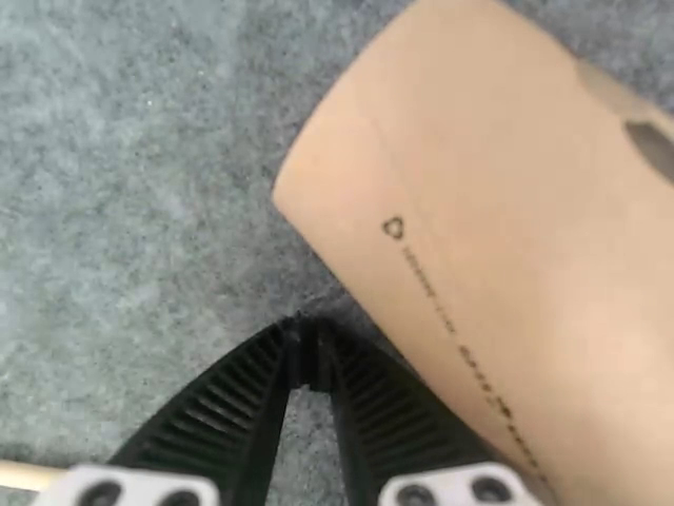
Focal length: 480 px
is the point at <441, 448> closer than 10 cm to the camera yep
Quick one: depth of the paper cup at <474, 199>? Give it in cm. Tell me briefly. About 8.0 cm.
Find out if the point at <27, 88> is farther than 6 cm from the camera yep
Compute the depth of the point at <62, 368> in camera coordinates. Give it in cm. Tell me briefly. That's 12.6 cm.
